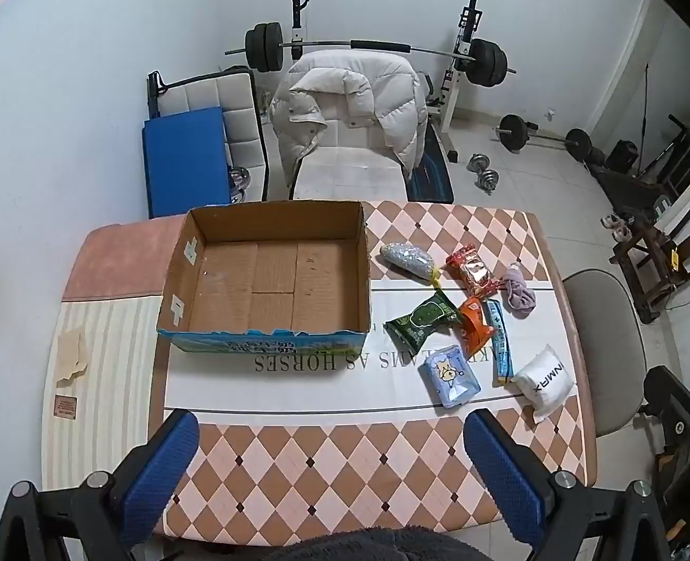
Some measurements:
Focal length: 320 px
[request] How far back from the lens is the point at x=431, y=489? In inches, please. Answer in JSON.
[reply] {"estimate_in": 16.2}
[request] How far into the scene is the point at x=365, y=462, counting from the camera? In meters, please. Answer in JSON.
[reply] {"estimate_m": 0.432}
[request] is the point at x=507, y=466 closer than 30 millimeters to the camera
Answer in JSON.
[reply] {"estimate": false}
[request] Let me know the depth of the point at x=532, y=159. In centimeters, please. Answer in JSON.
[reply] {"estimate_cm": 208.9}
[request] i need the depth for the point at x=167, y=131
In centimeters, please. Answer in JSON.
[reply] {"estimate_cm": 90.2}
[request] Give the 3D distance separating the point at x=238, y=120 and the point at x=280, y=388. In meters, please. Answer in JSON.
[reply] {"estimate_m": 0.984}
